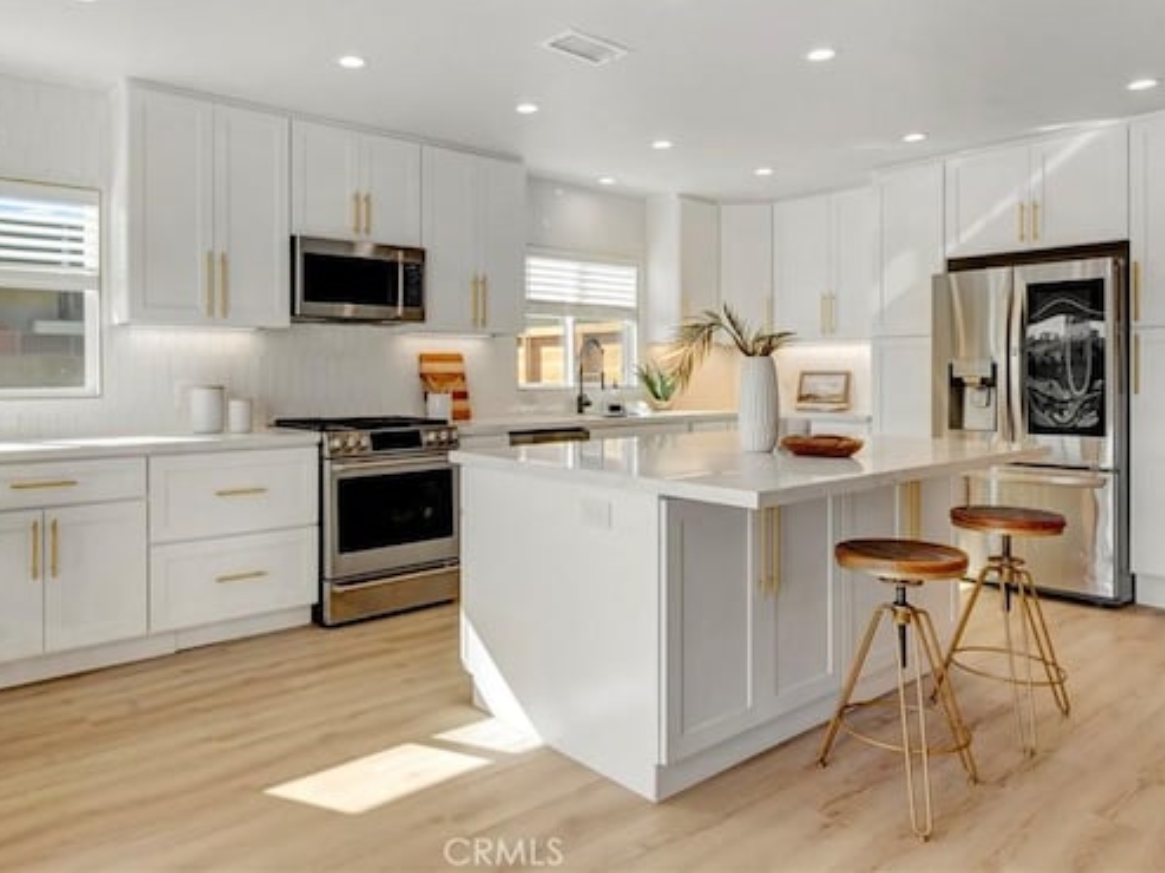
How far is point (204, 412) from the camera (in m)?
4.129
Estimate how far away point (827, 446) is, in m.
2.873
